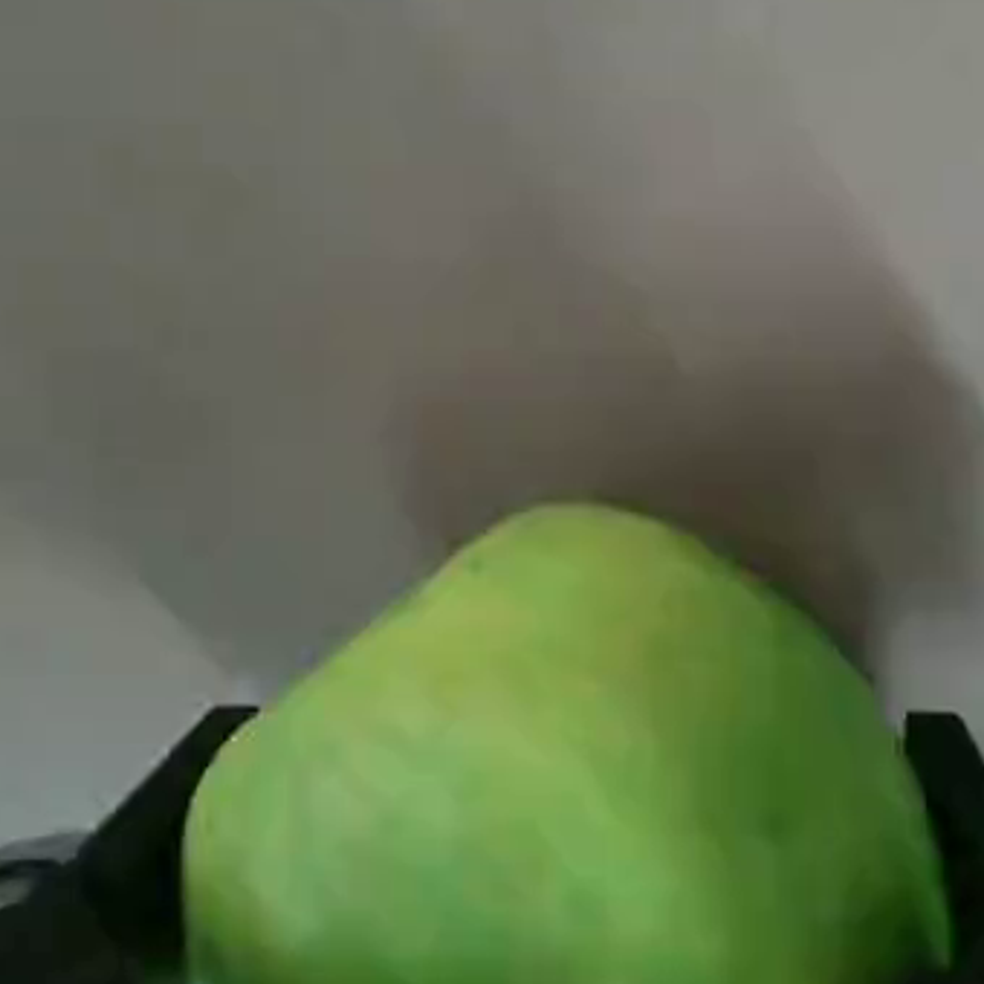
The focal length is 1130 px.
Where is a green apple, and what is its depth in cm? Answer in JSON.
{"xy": [594, 797], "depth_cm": 9.9}
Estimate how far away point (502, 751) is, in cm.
10.1
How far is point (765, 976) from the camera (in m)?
0.096
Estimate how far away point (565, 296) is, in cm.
15.2
